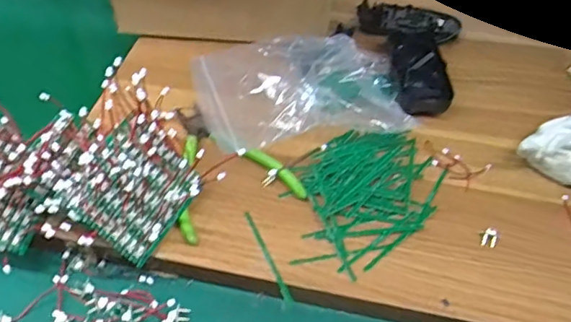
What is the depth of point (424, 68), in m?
0.536
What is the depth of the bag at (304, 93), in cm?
51.5
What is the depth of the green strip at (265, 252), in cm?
42.3
